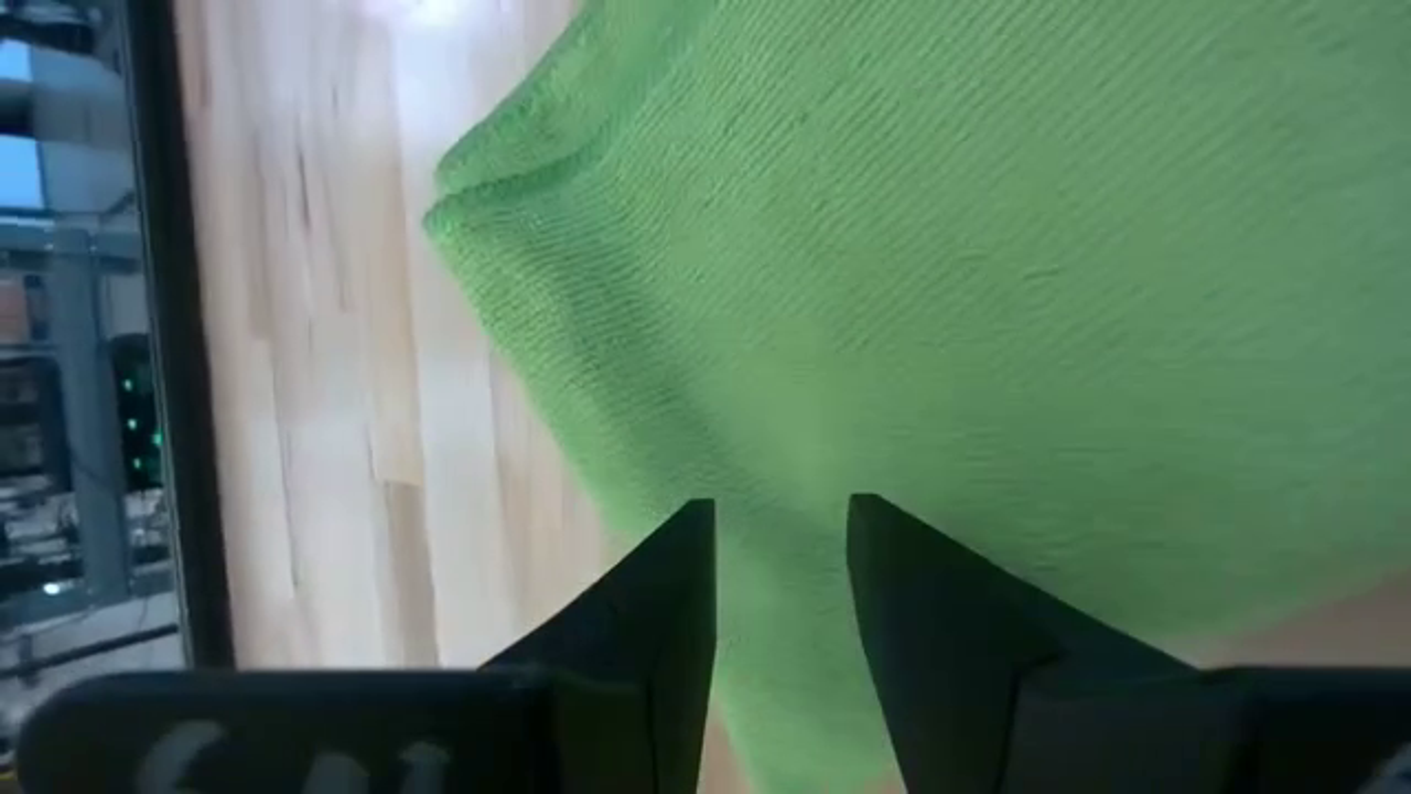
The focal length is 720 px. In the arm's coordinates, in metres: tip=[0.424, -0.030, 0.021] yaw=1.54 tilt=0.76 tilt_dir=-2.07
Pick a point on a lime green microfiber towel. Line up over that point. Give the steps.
Lime green microfiber towel: at (957, 254)
Where the gripper would land: (843, 511)
Error right in the image ≈ 0.021 m
Error up in the image ≈ 0.043 m
Image right, in the arm's axes = (cos(yaw), sin(yaw)) = (cos(1.54), sin(1.54)) = (0.031, 1.000)
Image up, in the arm's axes = (-sin(yaw), cos(yaw)) = (-1.000, 0.031)
Move = error right × image right + error up × image up = 0.021 × (0.031, 1.000) + 0.043 × (-1.000, 0.031) = (-0.042, 0.022) m
New position = tip + move = (0.424, -0.030) + (-0.042, 0.022) = (0.382, -0.008) m
Distance to move = √((-0.042)² + 0.022²) = 0.047 m
Lined up before the move (within 0.02 m)? 0.047 ≥ 0.02, so no
